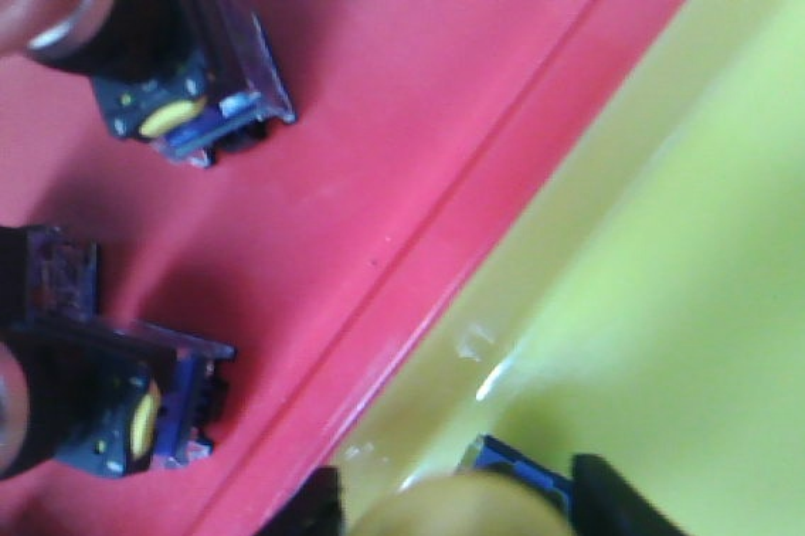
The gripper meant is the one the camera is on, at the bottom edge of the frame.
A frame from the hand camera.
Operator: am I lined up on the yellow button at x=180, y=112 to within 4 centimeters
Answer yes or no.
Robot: No
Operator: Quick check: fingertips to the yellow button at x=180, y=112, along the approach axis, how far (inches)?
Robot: About 2 inches along the axis.
